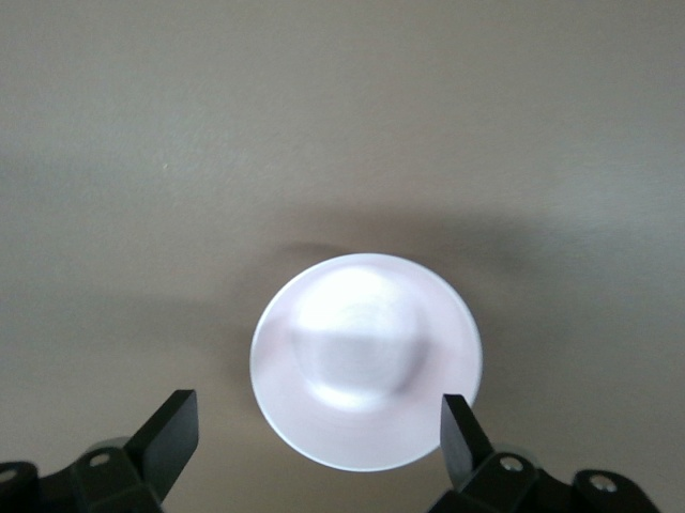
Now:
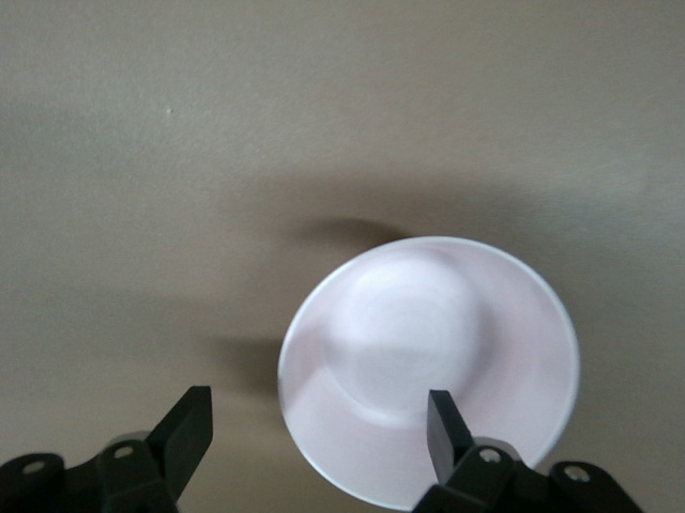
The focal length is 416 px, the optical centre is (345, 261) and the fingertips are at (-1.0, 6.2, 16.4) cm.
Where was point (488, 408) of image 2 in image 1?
[426, 391]
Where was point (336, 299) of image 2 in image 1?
[297, 302]
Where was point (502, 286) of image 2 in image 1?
[428, 296]
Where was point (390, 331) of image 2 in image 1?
[343, 330]
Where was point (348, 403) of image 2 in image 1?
[310, 388]
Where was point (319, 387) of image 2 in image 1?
[285, 374]
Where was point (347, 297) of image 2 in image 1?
[306, 301]
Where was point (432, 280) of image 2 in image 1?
[376, 288]
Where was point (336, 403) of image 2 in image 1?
[300, 388]
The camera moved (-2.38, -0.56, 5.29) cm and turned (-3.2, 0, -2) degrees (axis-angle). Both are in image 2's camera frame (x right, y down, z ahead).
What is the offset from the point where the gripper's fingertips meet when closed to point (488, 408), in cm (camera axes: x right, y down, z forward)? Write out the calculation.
In image 1: (426, 391)
Lens distortion: small
Without the rotation = (426, 391) rotated by (3.2, 0, 2) degrees = (421, 369)
Parallax in x = 421 − 488 = -67 px
Pixels from centre = 421 − 345 = 76 px
Depth = (focal length × move right − pixels from centre × move ahead) / parallax = (416 × (-2.38) − 76 × 5.29) / (-67) = (-990.08 − 402.04) / (-67) = -1392.12 / (-67) = 20.8 cm
Right of the camera = (x − centre x) × depth / focal length = (488 − 345) × 20.8 / 416 = 7.2 cm
Down from the camera = (y − centre y) × depth / focal length = (408 − 261) × 20.8 / 416 = 7.3 cm
From the fingertips = (right, down, depth) − fingertips = (7.2, 7.3, 20.8) − (-1.0, 6.2, 16.4) = (8.2, 1.1, 4.4) cm
Between the fingers? no
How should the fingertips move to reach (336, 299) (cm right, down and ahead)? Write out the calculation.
In image 1: (297, 302)
Lens distortion: small
Without the rotation = (297, 302) rotated by (3.2, 0, 2) degrees = (296, 277)
Parallax in x = 296 − 336 = -40 px
Pixels from centre = 296 − 345 = -49 px
Depth = (focal length × move right − pixels from centre × move ahead) / parallax = (416 × (-2.38) − (-49) × 5.29) / (-40) = (-990.08 − (-259.21)) / (-40) = -730.87 / (-40) = 18.3 cm
Right of the camera = (x − centre x) × depth / focal length = (336 − 345) × 18.3 / 416 = -0.4 cm
Down from the camera = (y − centre y) × depth / focal length = (299 − 261) × 18.3 / 416 = 1.7 cm
From the fingertips = (right, down, depth) − fingertips = (-0.4, 1.7, 18.3) − (-1.0, 6.2, 16.4) = (0.6, -4.5, 1.9) cm
Between the fingers? no
